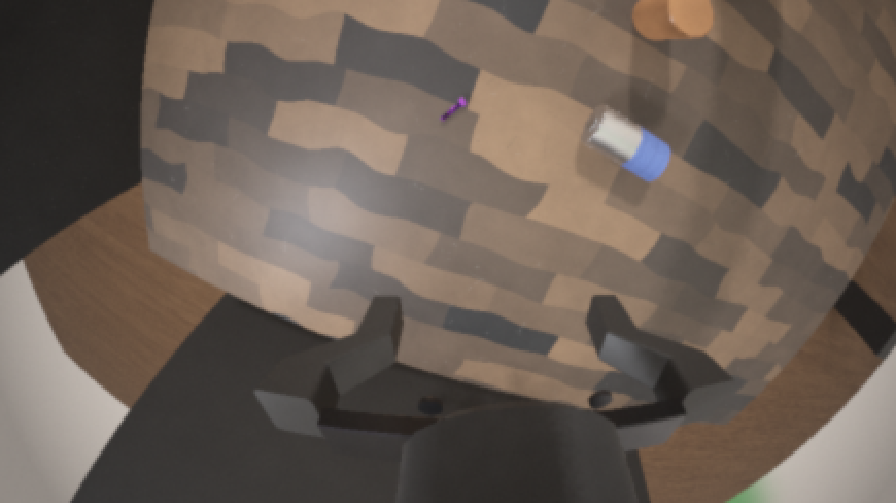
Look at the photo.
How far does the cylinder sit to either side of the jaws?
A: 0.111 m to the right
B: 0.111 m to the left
A
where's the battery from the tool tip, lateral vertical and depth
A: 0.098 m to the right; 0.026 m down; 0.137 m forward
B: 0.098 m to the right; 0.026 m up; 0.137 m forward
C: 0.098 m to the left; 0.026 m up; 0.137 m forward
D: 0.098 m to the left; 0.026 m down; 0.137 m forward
B
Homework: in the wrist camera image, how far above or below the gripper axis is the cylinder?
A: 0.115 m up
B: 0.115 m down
A
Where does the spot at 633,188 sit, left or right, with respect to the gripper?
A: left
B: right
B
